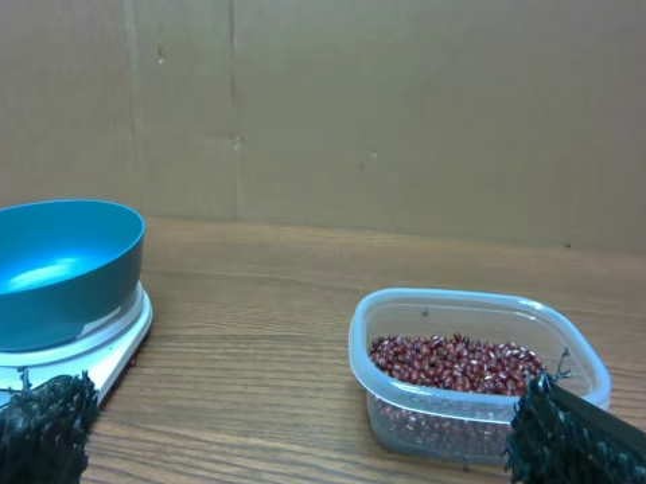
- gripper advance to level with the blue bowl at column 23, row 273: 0.278 m
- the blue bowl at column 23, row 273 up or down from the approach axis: Down
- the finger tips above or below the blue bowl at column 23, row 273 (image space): Below
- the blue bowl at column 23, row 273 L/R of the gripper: Left
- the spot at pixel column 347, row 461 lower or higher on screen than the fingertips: Lower
